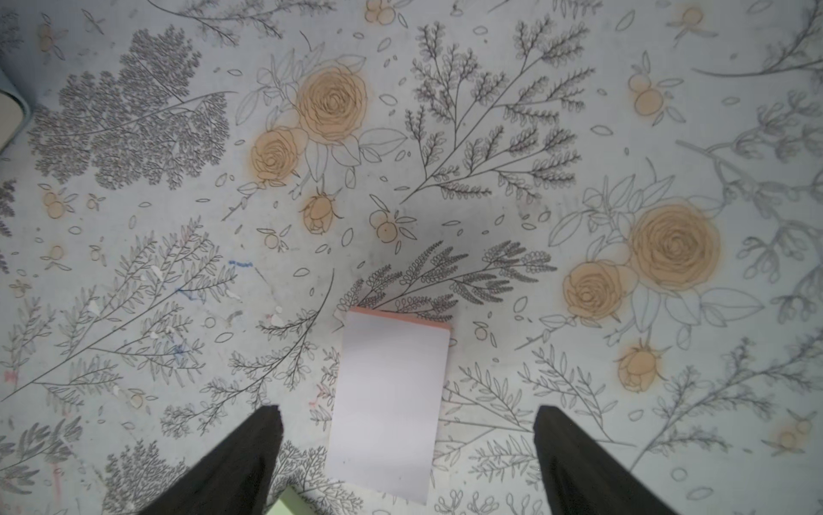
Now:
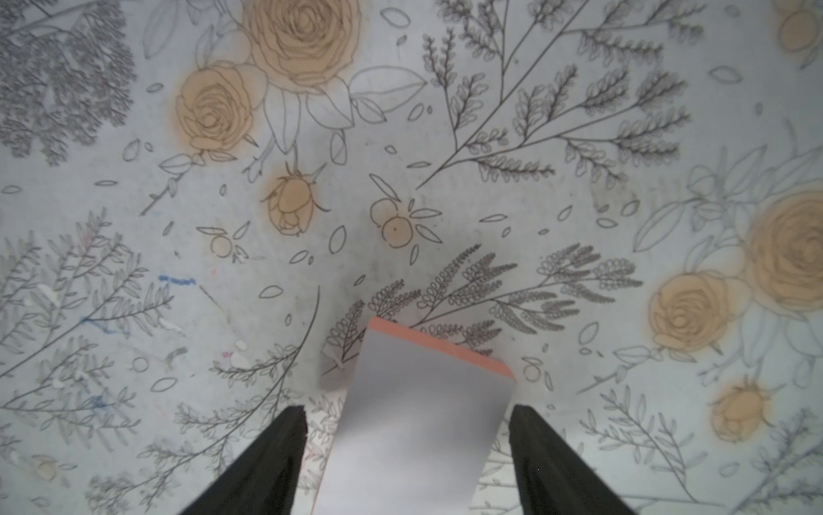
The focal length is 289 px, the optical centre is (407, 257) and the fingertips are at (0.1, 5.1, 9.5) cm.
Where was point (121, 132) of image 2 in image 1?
[216, 169]
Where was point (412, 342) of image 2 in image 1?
[382, 317]
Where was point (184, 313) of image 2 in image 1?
[243, 286]
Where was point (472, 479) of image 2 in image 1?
[431, 417]
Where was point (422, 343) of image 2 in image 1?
[390, 317]
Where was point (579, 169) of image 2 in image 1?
[508, 191]
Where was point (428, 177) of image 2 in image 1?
[408, 196]
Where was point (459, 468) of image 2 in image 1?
[417, 409]
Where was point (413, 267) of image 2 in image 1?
[397, 256]
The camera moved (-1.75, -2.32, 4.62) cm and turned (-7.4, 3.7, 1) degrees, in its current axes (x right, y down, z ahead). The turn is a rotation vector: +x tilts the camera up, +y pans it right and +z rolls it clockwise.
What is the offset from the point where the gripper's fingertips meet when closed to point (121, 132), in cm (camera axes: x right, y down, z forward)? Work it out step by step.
Match in image 1: (216, 169)
Lens distortion: small
Corrected for the turn = (216, 169) rotated by (7.4, -3.7, -1) degrees = (175, 125)
Shift in x = 175 − 121 = 54 px
Pixels from centre = 175 − 407 = -232 px
Depth = (focal length × move right − pixels from centre × move ahead) / shift = (289 × (-1.75) − (-232) × 4.62) / 54 = (-505.75 − (-1071.84)) / 54 = 566.09 / 54 = 10.5 cm
Right of the camera ≈ -10.4 cm
Down from the camera ≈ -4.2 cm
Offset = (right, down, depth) − fingertips = (-10.4, -4.2, 10.5) − (0.1, 5.1, 9.5) = (-10.5, -9.3, 1.0) cm
Would closing now pinch that exact spot? no
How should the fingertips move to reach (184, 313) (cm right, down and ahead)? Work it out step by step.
Match in image 1: (243, 286)
Lens distortion: small
Corrected for the turn = (243, 286) rotated by (7.4, -3.7, -1) degrees = (219, 252)
Shift in y = 252 − 313 = -61 px
Pixels from centre = 252 − 257 = -5 px
Depth = (focal length × move down − pixels from centre × move ahead) / shift = (289 × (-2.32) − (-5) × 4.62) / (-61) = (-670.48 − (-23.1)) / (-61) = -647.38 / (-61) = 10.6 cm
Right of the camera ≈ -8.2 cm
Down from the camera ≈ 1.9 cm
Offset = (right, down, depth) − fingertips = (-8.2, 1.9, 10.6) − (0.1, 5.1, 9.5) = (-8.3, -3.2, 1.1) cm
Would closing now pinch that exact spot? no
